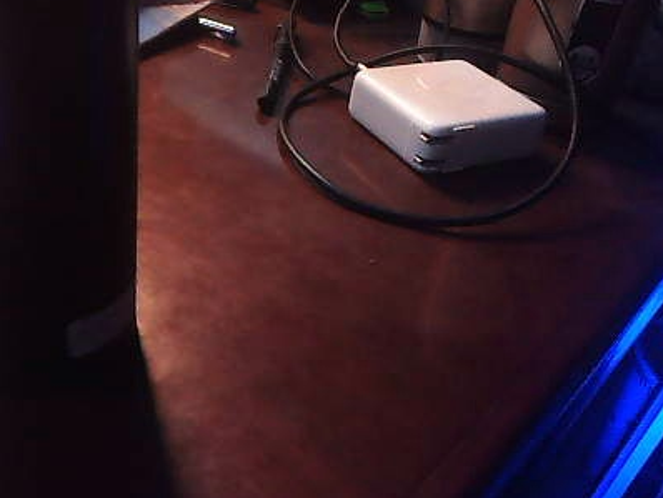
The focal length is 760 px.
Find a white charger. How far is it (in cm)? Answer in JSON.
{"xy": [445, 117], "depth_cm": 38.4}
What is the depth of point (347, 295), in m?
0.304
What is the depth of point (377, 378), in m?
0.267
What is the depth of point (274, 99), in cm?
44.1
